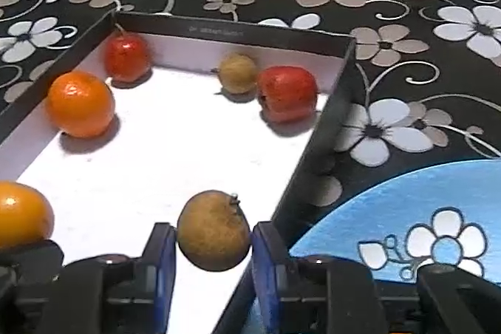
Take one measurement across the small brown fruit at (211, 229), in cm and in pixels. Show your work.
Real size ≈ 2.2 cm
Endpoints: (197, 193), (227, 270)
Size in pixels = √((227 - 197)² + (270 - 193)²) = 83 px
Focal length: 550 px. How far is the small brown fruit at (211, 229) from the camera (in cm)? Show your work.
Depth = focal length · real size / size in pixels = 550 · 2.2 / 83 = 14.6 cm
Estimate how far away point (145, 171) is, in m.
0.306
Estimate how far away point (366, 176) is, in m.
0.276
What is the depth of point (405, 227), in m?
0.228
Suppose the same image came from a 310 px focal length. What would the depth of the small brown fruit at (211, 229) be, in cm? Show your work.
Depth = focal length · real size / size in pixels = 310 · 2.2 / 83 = 8.2 cm
